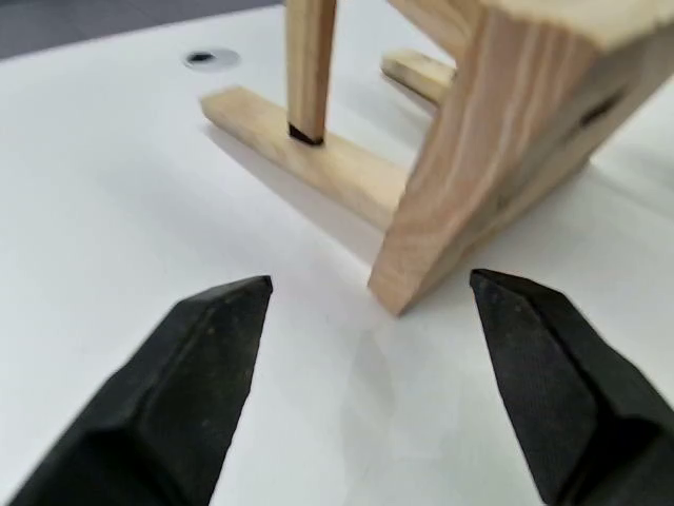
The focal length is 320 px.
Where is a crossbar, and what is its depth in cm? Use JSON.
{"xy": [309, 64], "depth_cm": 18.5}
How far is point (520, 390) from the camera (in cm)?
7.2
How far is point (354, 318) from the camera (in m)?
0.168
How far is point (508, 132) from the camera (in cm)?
8.6
